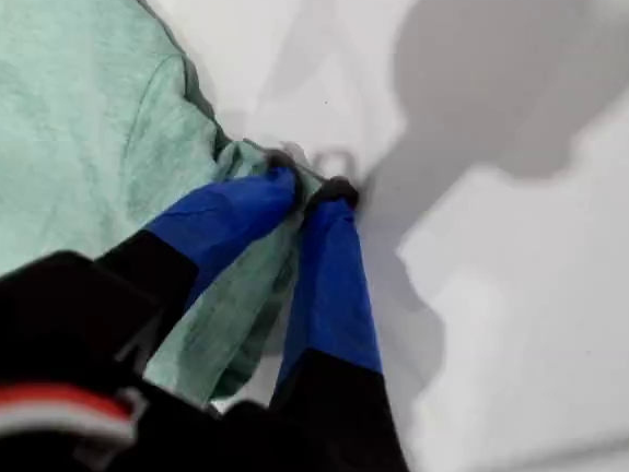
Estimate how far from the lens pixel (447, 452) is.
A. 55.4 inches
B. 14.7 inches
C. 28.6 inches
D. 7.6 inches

D

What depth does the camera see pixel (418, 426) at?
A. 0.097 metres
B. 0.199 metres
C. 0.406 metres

B

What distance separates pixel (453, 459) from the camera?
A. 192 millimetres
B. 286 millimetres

A

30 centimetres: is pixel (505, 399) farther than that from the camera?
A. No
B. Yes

A

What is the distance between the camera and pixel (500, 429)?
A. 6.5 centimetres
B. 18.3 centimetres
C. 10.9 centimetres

B

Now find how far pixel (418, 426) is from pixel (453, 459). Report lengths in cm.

1.6 centimetres

